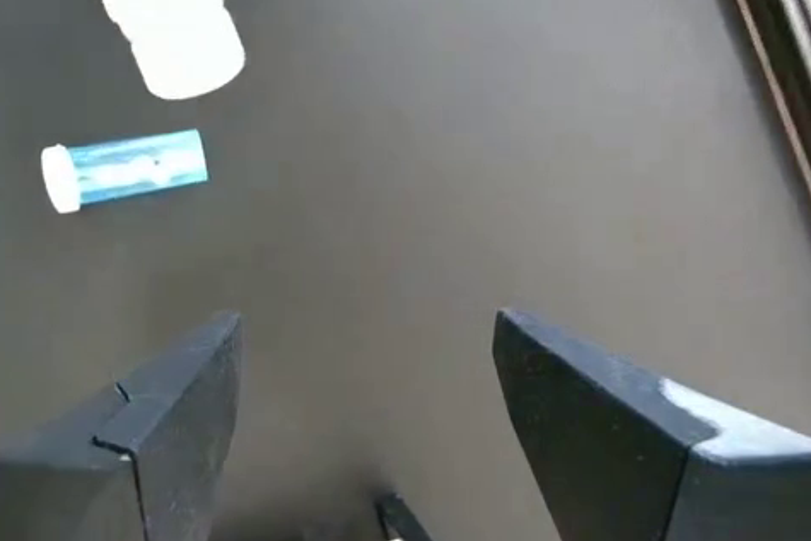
To move the white cap at x=57, y=164 closer to the middle of the picture, which way would it have to go, right or left? Right.
Relative to the white cap at x=57, y=164, is a leftward gripper move in the camera view a move away from or toward it? Toward.
